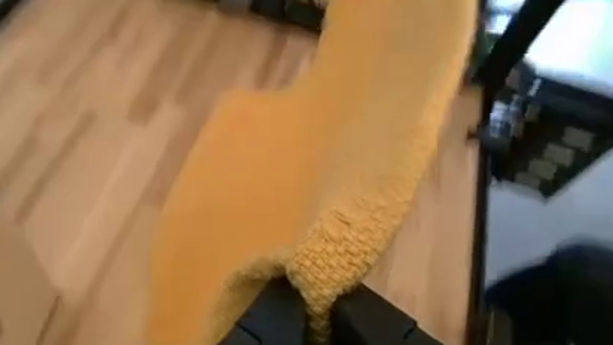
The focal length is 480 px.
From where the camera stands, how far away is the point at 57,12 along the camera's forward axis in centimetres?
71.7

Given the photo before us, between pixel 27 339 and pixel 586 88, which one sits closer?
pixel 27 339

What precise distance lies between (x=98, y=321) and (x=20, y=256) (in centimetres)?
13.5

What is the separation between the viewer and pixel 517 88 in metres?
0.817

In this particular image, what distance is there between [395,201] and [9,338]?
0.410 metres

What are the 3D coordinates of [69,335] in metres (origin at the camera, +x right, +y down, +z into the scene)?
(-0.241, 0.165, 0.453)

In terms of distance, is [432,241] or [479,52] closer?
[432,241]

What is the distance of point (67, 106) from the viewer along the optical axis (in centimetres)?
61.8

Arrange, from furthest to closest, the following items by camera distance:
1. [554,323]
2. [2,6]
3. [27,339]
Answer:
[554,323], [2,6], [27,339]

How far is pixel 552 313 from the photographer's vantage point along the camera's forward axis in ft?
2.923

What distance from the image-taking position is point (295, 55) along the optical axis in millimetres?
774

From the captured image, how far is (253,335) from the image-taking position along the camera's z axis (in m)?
0.069

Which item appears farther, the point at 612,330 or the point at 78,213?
the point at 612,330

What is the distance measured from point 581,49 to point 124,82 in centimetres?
240.3

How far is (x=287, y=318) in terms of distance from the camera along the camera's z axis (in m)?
0.076

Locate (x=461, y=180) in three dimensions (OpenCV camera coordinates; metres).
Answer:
(0.213, 0.013, 0.697)

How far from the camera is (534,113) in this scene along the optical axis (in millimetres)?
832

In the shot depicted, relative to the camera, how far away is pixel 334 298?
87 mm

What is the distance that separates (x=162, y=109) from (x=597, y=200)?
1.789m

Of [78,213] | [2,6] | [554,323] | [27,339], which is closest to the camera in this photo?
[27,339]

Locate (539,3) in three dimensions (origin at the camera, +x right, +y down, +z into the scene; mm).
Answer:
(300, -219, 680)

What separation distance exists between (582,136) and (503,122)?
0.153 m

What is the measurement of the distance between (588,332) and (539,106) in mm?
384
